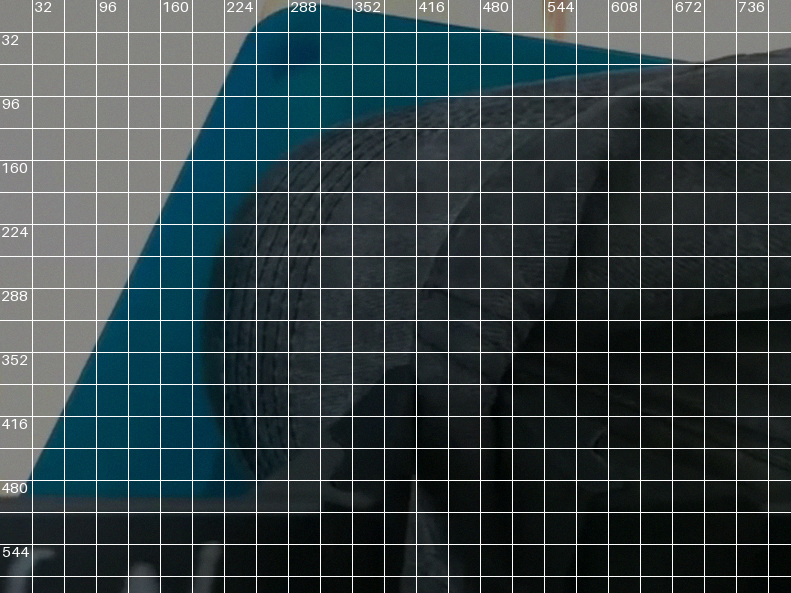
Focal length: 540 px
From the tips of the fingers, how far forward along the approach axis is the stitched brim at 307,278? 1.4 cm.
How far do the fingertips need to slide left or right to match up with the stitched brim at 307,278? Left by 3.1 cm.
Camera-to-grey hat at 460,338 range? 9.1 cm.
